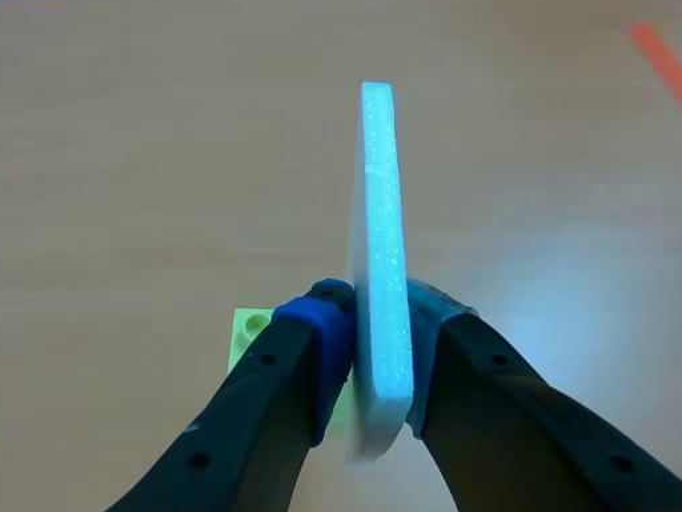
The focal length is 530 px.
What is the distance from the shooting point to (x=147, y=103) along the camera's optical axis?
323 mm

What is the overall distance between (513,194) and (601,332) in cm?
8.5

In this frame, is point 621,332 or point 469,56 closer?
point 621,332

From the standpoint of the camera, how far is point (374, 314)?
92mm

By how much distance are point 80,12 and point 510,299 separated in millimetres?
358

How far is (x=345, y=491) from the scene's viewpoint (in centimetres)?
19.6

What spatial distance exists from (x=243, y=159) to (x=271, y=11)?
144 mm

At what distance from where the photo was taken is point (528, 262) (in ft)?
0.84

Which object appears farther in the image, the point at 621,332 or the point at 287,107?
the point at 287,107

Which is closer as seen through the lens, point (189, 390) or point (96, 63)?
point (189, 390)

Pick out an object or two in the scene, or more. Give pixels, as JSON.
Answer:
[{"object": "small green block", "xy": [249, 336]}]

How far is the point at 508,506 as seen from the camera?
0.256 ft

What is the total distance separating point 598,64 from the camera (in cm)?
34.2

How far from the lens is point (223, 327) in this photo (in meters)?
0.24

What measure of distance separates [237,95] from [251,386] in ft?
0.91

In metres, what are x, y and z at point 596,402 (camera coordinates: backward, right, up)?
(-0.215, 0.105, -0.060)

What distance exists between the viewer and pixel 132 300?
0.24 m

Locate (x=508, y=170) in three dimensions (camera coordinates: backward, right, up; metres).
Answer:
(-0.289, 0.091, 0.047)
